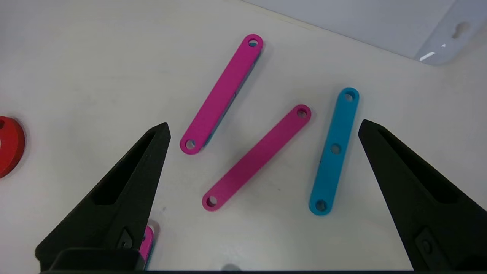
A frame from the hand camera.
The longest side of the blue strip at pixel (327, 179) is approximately 0.118 m.
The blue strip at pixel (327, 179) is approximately 0.019 m in width.
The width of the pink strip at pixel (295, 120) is 0.018 m.
